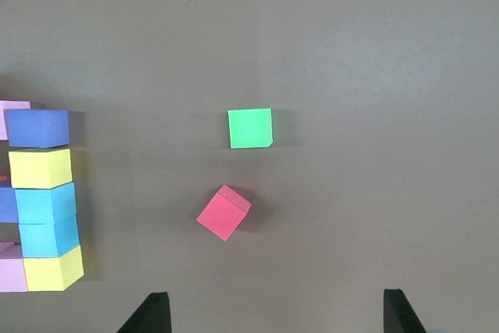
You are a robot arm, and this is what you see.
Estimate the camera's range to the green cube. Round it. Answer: Approx. 57 centimeters
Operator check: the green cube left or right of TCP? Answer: Left
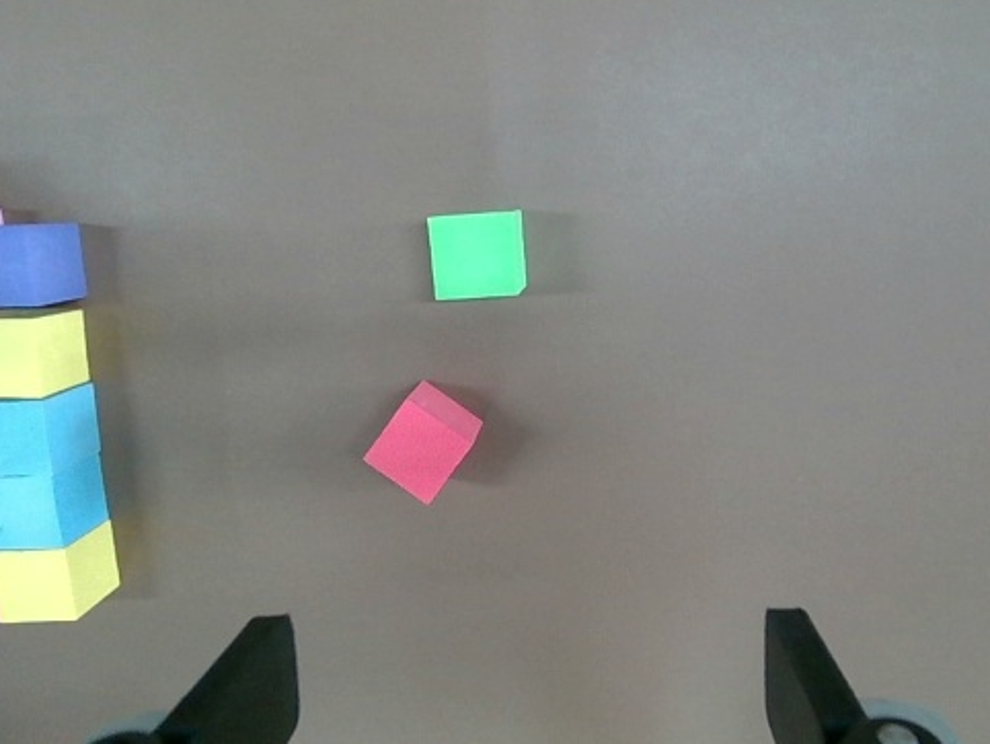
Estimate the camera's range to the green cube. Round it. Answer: Approx. 57 centimeters
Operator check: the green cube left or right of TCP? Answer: Left
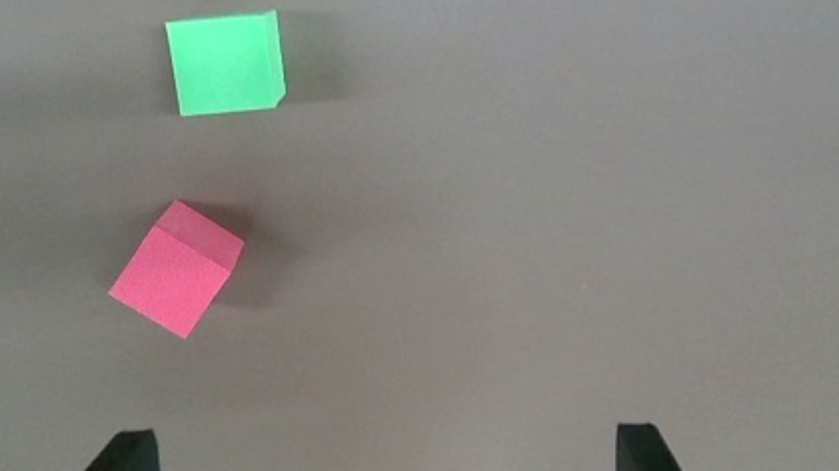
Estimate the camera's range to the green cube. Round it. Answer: Approx. 49 centimeters
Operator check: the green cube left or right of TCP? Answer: Left
